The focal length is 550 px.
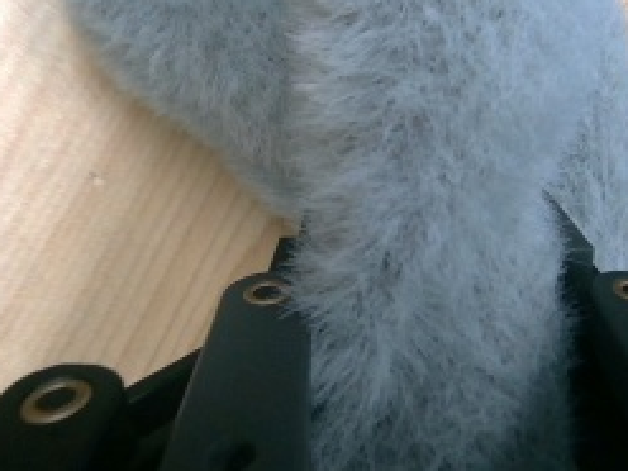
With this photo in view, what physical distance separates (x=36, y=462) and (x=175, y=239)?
6.8 cm

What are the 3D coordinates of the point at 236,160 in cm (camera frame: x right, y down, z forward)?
(-1.5, -1.5, 10.9)

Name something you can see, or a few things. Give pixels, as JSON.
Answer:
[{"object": "mitten", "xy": [416, 168]}]

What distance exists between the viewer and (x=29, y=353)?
0.108m

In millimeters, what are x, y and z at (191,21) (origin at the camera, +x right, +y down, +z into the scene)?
(-23, -42, 109)

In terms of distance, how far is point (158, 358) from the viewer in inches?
4.48

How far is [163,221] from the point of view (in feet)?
0.391

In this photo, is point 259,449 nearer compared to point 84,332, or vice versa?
point 259,449

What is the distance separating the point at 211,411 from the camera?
0.059m

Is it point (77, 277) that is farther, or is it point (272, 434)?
point (77, 277)

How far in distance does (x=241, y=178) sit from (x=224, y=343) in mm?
49

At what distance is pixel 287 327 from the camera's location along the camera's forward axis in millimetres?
74

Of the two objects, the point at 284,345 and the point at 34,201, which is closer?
the point at 284,345

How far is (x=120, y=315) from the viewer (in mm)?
113

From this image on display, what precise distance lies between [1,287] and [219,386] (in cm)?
6.6

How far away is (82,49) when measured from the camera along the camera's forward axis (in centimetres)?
11.7

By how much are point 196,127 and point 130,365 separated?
1.89 inches

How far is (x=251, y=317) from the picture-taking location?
77 mm
